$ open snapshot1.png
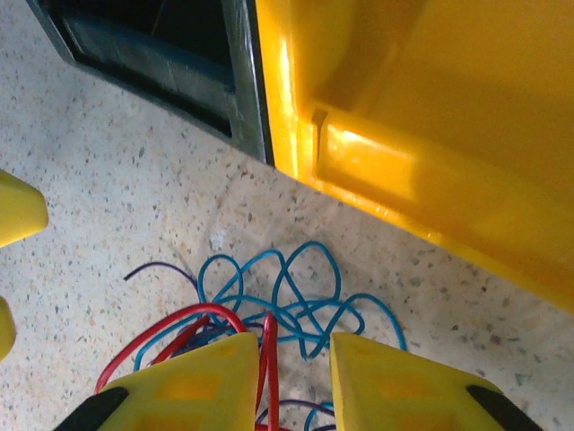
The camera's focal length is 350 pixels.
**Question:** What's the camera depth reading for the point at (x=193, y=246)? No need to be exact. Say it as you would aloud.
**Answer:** sixteen centimetres

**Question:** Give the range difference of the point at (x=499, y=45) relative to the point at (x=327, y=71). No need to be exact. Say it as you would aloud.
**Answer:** two centimetres

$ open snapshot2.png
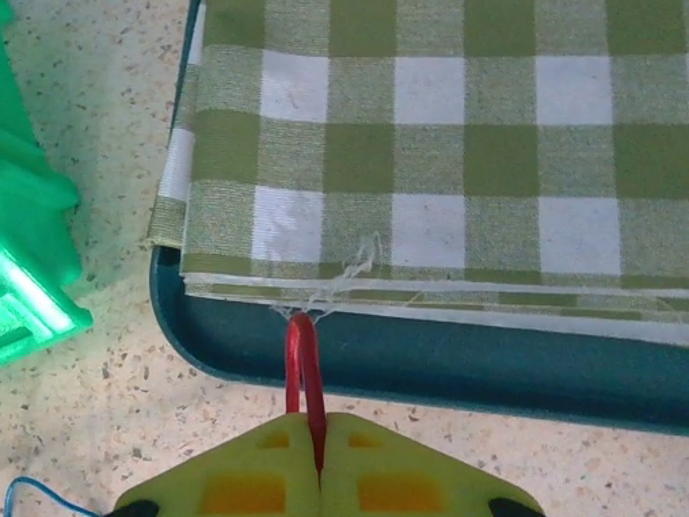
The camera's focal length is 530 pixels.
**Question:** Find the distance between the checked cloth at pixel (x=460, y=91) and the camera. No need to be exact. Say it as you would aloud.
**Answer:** eighteen centimetres

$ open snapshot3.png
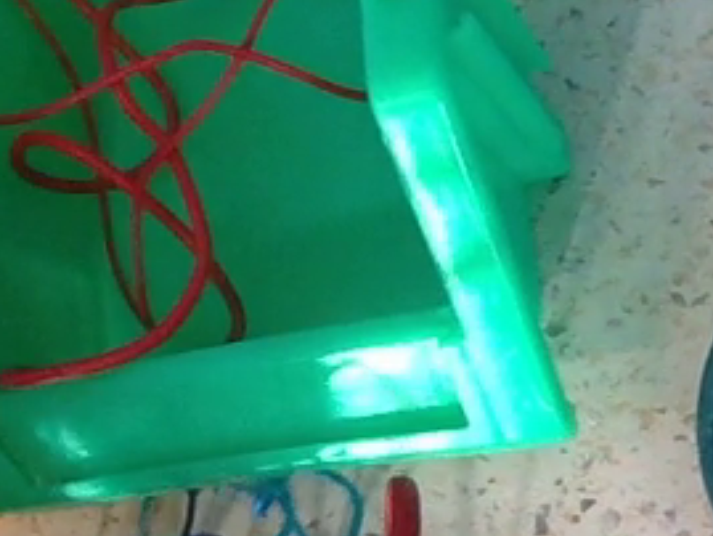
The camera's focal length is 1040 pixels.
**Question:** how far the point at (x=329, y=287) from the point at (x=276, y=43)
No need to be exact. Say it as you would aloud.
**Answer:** six centimetres

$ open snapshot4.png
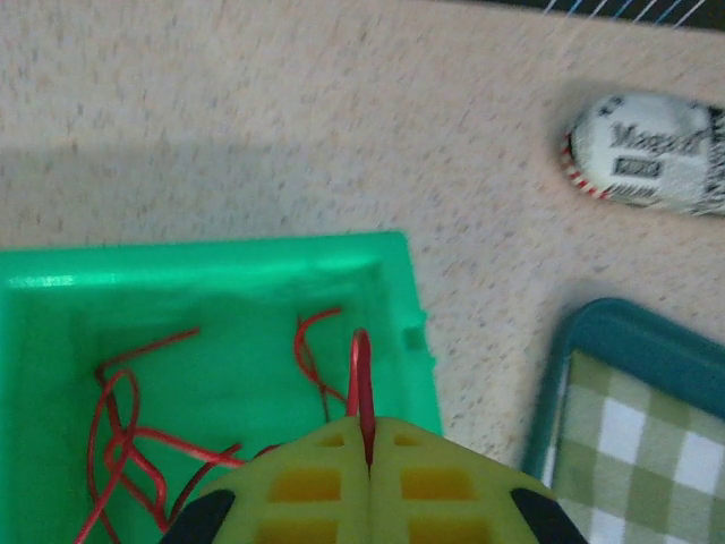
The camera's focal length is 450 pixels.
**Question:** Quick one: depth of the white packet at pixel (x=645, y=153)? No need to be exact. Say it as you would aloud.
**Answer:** twenty-four centimetres

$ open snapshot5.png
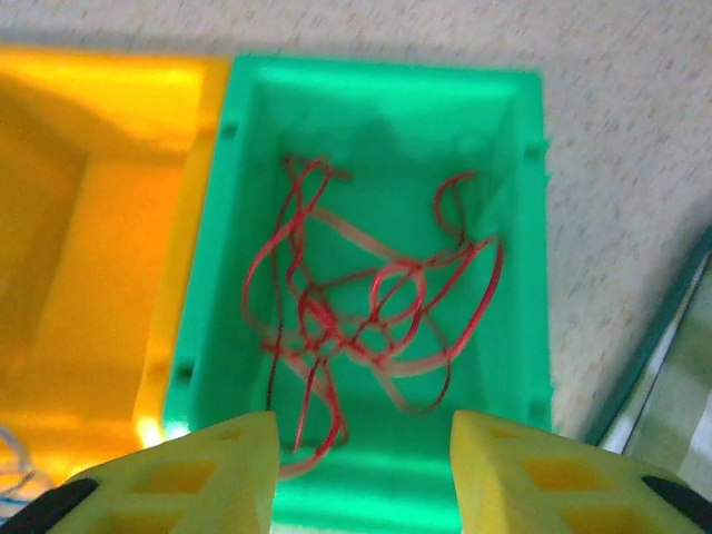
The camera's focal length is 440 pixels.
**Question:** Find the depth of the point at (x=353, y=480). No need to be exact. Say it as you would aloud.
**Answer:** sixteen centimetres

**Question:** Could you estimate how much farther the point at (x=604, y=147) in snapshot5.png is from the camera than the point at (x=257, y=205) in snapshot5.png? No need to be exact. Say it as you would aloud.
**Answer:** six centimetres

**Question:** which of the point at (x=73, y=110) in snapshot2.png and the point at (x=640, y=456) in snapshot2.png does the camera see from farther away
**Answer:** the point at (x=73, y=110) in snapshot2.png

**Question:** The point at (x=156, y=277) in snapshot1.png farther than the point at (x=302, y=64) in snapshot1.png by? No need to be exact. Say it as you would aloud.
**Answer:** nine centimetres

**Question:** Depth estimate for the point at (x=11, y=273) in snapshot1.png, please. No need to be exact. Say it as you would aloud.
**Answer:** twenty-two centimetres

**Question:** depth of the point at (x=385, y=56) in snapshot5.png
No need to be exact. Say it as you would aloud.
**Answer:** twenty-six centimetres

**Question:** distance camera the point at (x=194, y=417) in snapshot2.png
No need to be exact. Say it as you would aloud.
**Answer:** nineteen centimetres

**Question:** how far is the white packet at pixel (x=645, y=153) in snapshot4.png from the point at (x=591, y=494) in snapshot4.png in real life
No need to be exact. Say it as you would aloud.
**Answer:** eighteen centimetres

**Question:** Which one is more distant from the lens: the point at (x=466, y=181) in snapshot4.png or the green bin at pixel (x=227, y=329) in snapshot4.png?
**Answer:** the point at (x=466, y=181) in snapshot4.png

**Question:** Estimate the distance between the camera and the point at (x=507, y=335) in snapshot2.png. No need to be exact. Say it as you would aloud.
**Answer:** eighteen centimetres

